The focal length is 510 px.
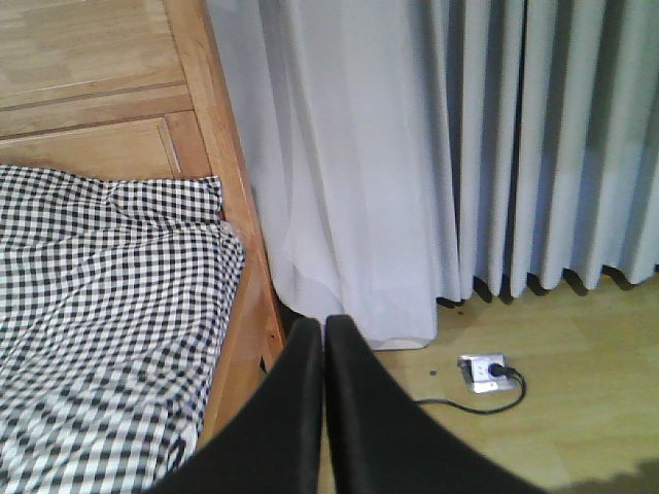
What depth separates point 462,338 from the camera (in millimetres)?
1413

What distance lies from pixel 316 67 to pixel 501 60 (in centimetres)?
44.4

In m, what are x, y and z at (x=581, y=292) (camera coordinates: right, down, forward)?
(0.766, 0.199, 1.504)

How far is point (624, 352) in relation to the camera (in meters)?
1.295

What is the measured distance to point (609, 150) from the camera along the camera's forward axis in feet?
4.172

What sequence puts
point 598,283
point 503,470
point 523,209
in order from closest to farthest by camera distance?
point 503,470 < point 523,209 < point 598,283

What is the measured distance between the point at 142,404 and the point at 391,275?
764mm

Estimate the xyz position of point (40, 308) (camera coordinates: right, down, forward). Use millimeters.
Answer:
(-481, 145, 891)

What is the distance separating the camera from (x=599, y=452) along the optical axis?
3.536 feet

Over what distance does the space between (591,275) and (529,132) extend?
1.653 ft

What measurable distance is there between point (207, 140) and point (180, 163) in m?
0.087

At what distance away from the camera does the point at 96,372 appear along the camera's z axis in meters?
0.692

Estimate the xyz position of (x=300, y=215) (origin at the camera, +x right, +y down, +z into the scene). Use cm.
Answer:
(-4.5, -2.2, 122.3)

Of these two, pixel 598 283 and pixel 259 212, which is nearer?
pixel 259 212

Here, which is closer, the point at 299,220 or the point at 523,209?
the point at 299,220

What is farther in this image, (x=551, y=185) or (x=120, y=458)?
(x=551, y=185)

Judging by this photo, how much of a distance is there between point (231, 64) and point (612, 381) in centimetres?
115.3

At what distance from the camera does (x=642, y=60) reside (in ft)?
3.885

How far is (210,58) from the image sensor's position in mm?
985

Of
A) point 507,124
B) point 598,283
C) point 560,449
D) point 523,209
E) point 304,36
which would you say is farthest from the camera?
point 598,283

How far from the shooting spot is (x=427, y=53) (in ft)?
3.812

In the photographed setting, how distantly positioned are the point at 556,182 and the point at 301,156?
66.6 cm

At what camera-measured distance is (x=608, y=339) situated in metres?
1.341
